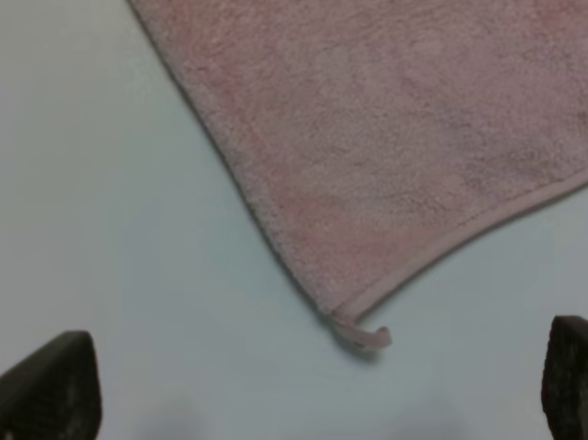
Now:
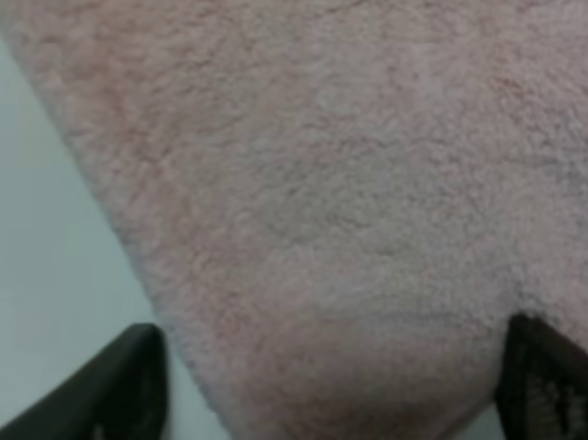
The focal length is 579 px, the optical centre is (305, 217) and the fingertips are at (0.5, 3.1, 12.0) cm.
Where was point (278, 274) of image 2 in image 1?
[307, 179]
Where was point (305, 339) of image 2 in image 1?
[322, 212]
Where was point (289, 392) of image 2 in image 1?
[314, 237]
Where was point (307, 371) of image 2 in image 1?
[324, 228]
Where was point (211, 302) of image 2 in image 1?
[276, 191]
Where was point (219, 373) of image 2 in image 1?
[281, 225]
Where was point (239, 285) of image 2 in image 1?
[289, 184]
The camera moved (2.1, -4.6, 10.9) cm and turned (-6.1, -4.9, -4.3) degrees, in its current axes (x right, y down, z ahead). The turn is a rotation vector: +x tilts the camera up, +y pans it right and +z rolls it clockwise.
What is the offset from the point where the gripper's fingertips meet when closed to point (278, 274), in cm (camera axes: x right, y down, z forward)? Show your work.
Same point in image 1: (307, 179)
Lens distortion: small
With the camera's turn undone = (307, 179) rotated by (6.1, 4.9, 4.3) degrees = (362, 118)
Shift in y = 118 - 274 = -156 px
Pixels from centre = 118 - 217 = -99 px
Depth = (focal length * move down - pixels from centre * move ahead) / shift = (579 * (-4.6) - (-99) * 10.9) / (-156) = (-2663.4 - (-1079.1)) / (-156) = -1584.3 / (-156) = 10.2 cm
Right of the camera = (x - centre x) * depth / focal length = (278 - 305) * 10.2 / 579 = -0.5 cm
Down from the camera = (y - centre y) * depth / focal length = (274 - 217) * 10.2 / 579 = 1.0 cm
From the fingertips = (right, down, depth) - fingertips = (-0.5, 1.0, 10.2) - (0.5, 3.1, 12.0) = (-1.0, -2.1, -1.8) cm
Between the fingers? no
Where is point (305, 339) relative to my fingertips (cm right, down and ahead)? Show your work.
Same point in image 1: (322, 212)
Lens distortion: small
With the camera's turn undone = (322, 212) rotated by (6.1, 4.9, 4.3) degrees = (375, 153)
Shift in y = 153 - 339 = -186 px
Pixels from centre = 153 - 217 = -64 px
Depth = (focal length * move down - pixels from centre * move ahead) / shift = (579 * (-4.6) - (-64) * 10.9) / (-186) = (-2663.4 - (-697.6)) / (-186) = -1965.8 / (-186) = 10.6 cm
Right of the camera = (x - centre x) * depth / focal length = (305 - 305) * 10.6 / 579 = 0.0 cm
Down from the camera = (y - centre y) * depth / focal length = (339 - 217) * 10.6 / 579 = 2.2 cm
From the fingertips = (right, down, depth) - fingertips = (0.0, 2.2, 10.6) - (0.5, 3.1, 12.0) = (-0.5, -0.9, -1.4) cm
Between the fingers? maybe
